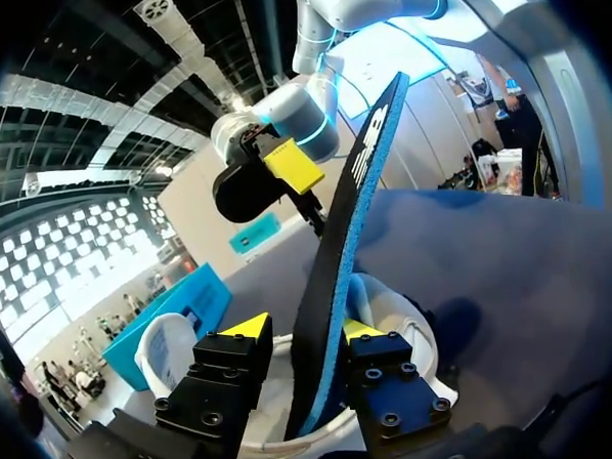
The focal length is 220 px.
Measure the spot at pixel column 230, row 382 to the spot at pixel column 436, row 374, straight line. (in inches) Approx. 6.4 inches
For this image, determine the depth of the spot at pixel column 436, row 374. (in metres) Approx. 0.123 metres
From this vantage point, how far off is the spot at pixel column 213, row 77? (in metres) Approx. 3.984 metres
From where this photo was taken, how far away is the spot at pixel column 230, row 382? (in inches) Approx. 2.3 inches
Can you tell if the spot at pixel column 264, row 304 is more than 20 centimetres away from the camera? Yes
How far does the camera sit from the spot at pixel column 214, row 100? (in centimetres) Approx. 513.1 centimetres
